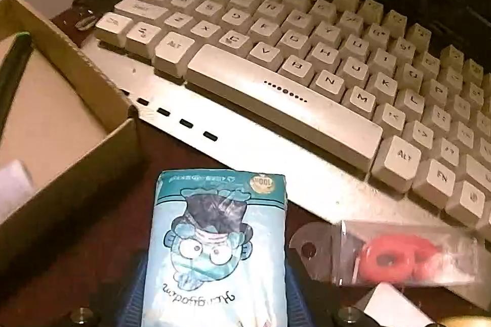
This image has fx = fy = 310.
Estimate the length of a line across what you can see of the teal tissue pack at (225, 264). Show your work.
Physical span: about 4.8 cm
Endpoints: (148, 257), (284, 270)
Span in pixels = sqrt((284 - 148)^2 + (270 - 257)^2) = 137 px
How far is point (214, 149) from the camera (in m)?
0.154
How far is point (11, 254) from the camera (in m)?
0.114
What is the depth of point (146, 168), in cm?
15.1
